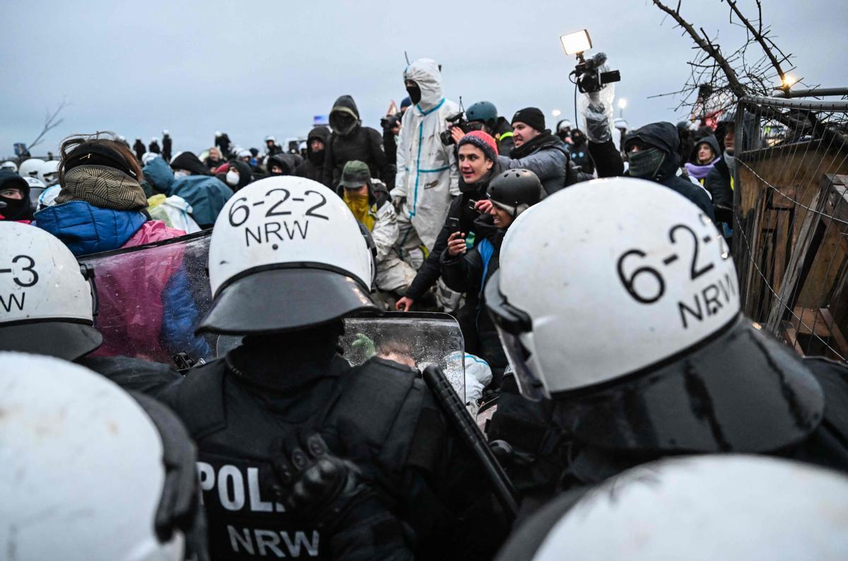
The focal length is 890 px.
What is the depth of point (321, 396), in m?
1.634
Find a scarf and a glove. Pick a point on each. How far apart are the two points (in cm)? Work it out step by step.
Scarf: pixel (102, 188), depth ≈ 260.3 cm
Glove: pixel (319, 482), depth ≈ 148.8 cm
Offset in the image plane ≈ 98.0 cm
Depth offset = 260.3 - 148.8 = 111.5 cm
Straight-line distance = √(offset in the image plane² + depth offset²) = √(98.0² + 111.5²) = 148.4 cm
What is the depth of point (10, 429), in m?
1.188
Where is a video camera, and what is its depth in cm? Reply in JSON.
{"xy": [589, 66], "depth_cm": 350.4}
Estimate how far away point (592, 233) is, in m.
1.440
